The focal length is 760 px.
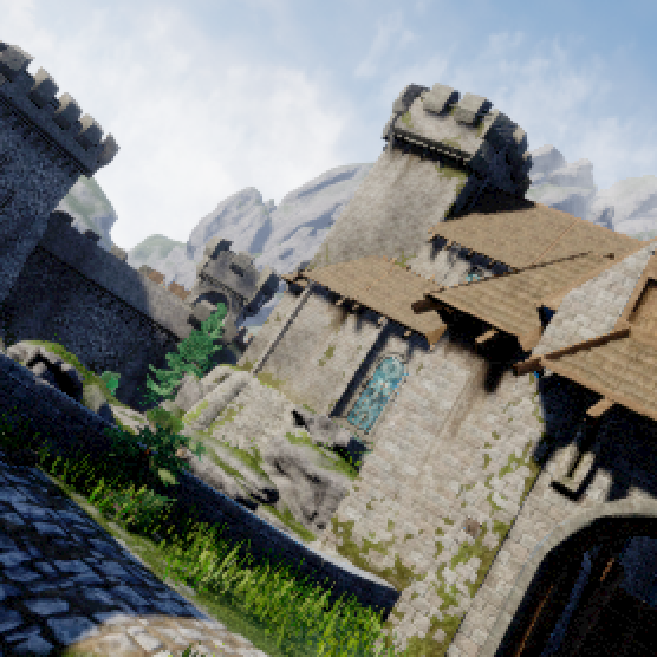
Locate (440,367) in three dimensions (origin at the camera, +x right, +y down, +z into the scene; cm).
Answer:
(243, 74, 1613)

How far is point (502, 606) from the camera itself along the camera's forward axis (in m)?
11.3

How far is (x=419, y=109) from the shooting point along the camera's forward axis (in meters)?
44.4

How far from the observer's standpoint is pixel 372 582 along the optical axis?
13702mm

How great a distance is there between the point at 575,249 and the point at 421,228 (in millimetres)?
8461

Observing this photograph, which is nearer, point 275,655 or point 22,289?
point 275,655

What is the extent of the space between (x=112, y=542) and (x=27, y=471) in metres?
1.42

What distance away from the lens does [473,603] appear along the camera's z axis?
11.5 m

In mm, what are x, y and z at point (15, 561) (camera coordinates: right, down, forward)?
(-2688, 1957, 7090)

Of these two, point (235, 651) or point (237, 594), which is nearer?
point (235, 651)

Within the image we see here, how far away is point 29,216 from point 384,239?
27.8 m

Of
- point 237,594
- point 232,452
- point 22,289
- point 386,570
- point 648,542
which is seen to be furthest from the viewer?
point 22,289

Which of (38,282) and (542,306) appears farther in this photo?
(38,282)

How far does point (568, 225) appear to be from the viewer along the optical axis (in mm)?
41530

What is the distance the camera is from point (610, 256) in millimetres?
17563

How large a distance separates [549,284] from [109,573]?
38.4ft

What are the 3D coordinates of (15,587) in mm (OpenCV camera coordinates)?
(-2526, 2050, 6693)

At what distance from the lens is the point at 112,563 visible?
8.03 meters

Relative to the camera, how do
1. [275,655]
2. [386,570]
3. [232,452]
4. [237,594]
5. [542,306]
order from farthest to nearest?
[232,452]
[386,570]
[542,306]
[237,594]
[275,655]

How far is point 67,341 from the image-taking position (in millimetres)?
61377

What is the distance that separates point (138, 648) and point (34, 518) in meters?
2.16

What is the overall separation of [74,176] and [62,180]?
98cm

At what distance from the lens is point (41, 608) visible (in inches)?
256
